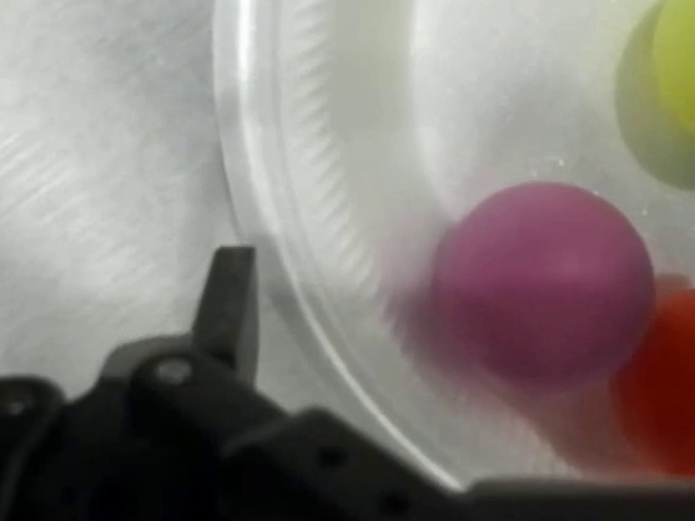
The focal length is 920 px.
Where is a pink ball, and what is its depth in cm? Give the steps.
Location: (544, 264)
Endpoints: (432, 286), (653, 286)
Size in pixels = 653 - 432 = 221 px
Physical size ≈ 4.0 cm
Depth = focal length * physical size / size in pixels = 920 * 4.0 / 221 = 16.7 cm
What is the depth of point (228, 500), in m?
0.096
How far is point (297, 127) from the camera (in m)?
0.177
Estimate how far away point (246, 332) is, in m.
0.133
